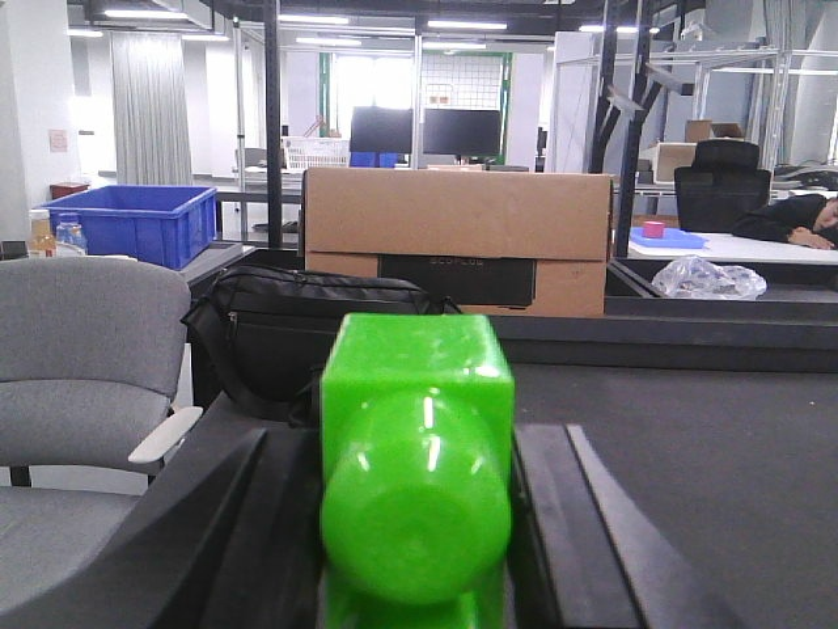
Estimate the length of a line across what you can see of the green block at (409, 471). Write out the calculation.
Actual span: about 2.5 cm
Endpoints: (322, 470), (510, 473)
Span in pixels = sqrt((510 - 322)^2 + (473 - 470)^2) = 188 px
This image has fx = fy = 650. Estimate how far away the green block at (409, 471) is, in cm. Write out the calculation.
Depth = focal length * actual span / span in pixels = 650 * 2.5 / 188 = 8.6 cm
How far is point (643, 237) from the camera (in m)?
2.330
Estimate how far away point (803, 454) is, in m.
0.724
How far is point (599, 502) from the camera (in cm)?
8.3
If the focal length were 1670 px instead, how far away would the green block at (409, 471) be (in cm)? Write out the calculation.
Depth = focal length * actual span / span in pixels = 1670 * 2.5 / 188 = 22.2 cm
